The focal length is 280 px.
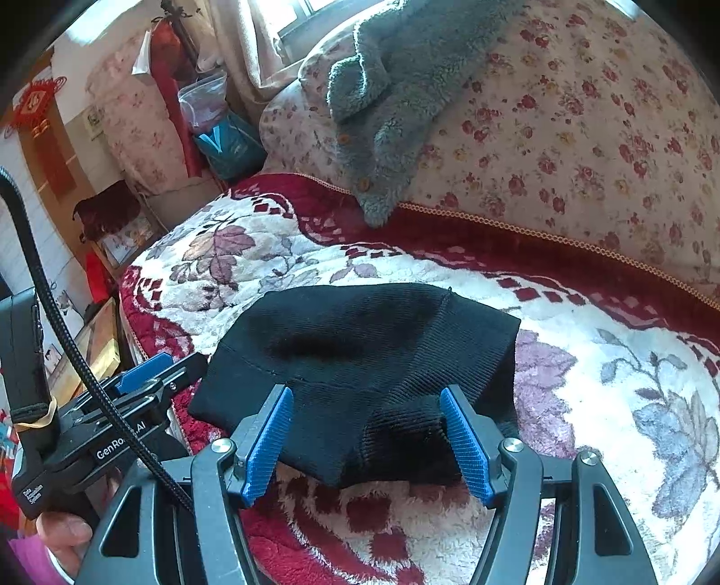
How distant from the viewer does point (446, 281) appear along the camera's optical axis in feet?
1.063

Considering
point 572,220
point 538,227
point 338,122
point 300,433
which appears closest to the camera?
point 300,433

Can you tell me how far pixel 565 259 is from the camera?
299mm

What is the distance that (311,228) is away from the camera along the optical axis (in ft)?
1.758

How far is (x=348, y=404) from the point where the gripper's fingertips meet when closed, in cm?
4.7

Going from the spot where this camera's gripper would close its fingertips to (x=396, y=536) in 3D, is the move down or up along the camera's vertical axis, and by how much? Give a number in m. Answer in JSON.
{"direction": "down", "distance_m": 0.109}

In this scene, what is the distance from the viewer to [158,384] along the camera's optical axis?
137 millimetres

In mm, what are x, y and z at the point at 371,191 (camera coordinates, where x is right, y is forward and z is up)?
(17, 465, 232)

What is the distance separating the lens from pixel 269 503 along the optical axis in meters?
0.184

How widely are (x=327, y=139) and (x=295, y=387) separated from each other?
56.9 centimetres

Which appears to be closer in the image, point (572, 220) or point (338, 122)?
point (572, 220)

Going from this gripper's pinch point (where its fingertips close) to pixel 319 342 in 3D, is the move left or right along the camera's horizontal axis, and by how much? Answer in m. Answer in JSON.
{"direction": "left", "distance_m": 0.033}

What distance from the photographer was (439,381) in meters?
0.145

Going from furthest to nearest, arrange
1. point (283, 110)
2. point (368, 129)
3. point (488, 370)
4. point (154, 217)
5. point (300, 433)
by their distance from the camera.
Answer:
point (154, 217), point (283, 110), point (368, 129), point (300, 433), point (488, 370)

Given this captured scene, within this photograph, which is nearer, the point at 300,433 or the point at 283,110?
the point at 300,433

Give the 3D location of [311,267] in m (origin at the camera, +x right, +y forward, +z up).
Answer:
(-0.086, 0.461, 0.088)

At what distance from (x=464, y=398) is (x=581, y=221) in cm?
35.2

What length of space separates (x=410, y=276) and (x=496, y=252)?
14.2 centimetres

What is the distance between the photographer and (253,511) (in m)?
0.182

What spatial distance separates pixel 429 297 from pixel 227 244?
44.6 centimetres

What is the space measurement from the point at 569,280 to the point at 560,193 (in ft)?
0.417

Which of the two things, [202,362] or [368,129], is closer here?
[202,362]

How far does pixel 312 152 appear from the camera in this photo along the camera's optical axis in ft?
1.885

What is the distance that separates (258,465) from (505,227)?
415 mm

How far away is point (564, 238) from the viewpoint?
30.1 cm

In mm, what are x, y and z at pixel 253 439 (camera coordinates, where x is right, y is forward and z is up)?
(-35, 80, -39)

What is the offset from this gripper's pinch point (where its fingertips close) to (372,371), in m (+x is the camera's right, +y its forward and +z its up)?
(0.006, 0.053, 0.002)
